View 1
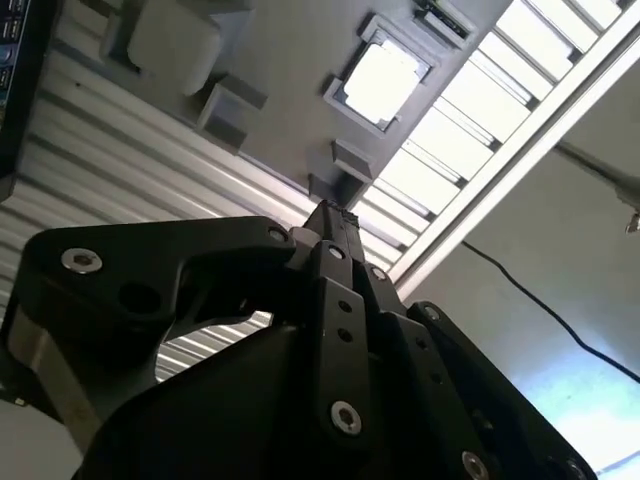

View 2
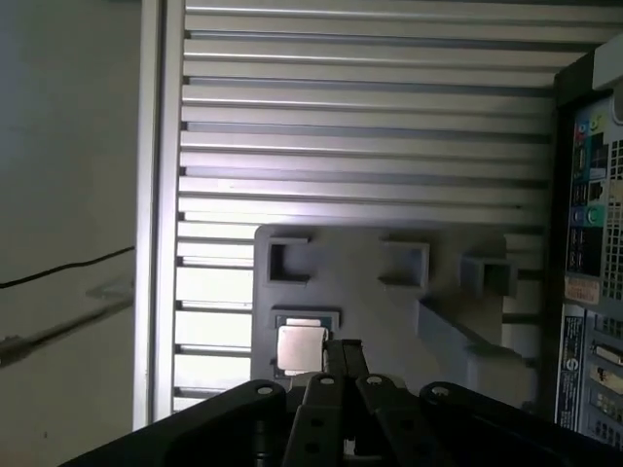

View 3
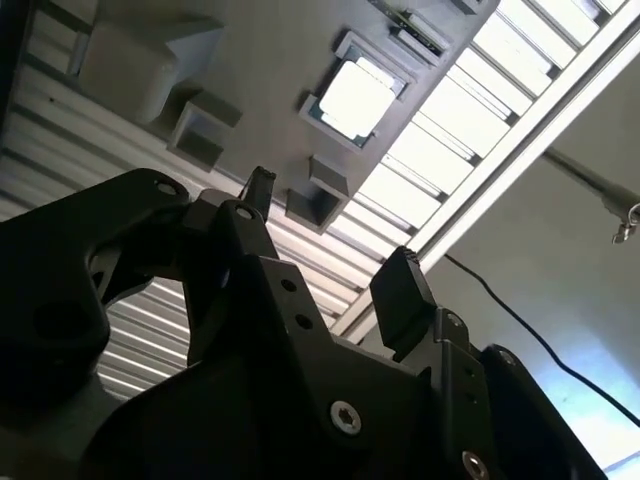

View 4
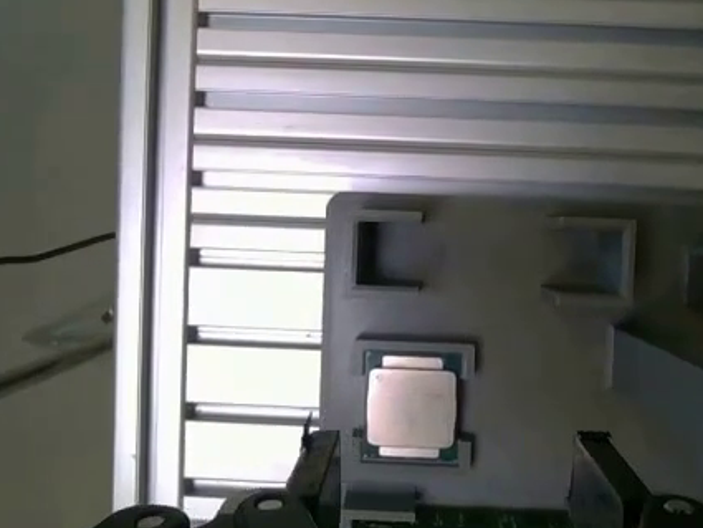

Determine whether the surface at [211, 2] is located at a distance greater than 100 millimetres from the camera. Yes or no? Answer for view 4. yes
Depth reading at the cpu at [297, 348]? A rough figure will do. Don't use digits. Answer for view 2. three hundred twenty millimetres
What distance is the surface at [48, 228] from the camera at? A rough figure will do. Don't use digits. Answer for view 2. one thousand one hundred ninety-four millimetres
